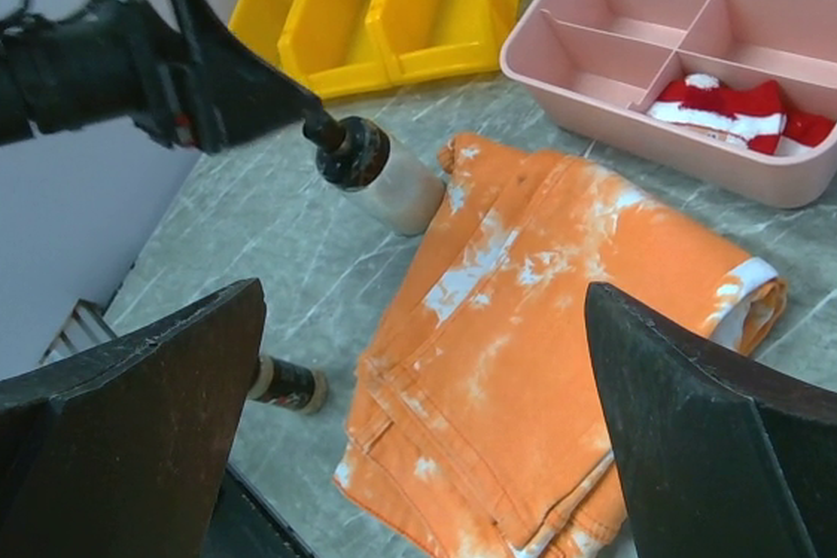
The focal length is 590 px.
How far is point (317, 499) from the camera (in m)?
0.47
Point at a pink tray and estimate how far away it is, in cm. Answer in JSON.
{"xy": [806, 12], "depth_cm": 37.2}
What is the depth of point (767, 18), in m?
0.40
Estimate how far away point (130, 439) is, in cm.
8.8
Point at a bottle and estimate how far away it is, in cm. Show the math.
Pixel: (362, 161)
Opposite edges: (348, 197), (392, 139)
Span in pixels = sqrt((392 - 348)^2 + (197 - 139)^2) = 73 px
Physical span ≈ 5.8 cm
Depth = focal length * physical span / span in pixels = 590 * 5.8 / 73 = 46.9 cm
